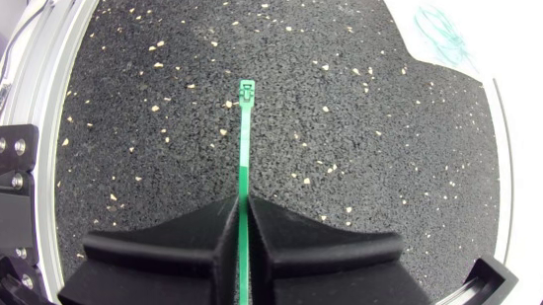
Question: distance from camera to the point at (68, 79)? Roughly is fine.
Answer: It's roughly 5 in from the lens.

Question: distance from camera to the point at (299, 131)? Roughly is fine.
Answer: It's roughly 7 in from the lens.

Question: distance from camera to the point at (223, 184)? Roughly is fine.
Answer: It's roughly 6 in from the lens.

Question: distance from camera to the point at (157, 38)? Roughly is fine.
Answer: It's roughly 6 in from the lens.

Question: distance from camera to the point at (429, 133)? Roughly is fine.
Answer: It's roughly 8 in from the lens.

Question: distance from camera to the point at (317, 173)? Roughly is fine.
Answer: It's roughly 7 in from the lens.

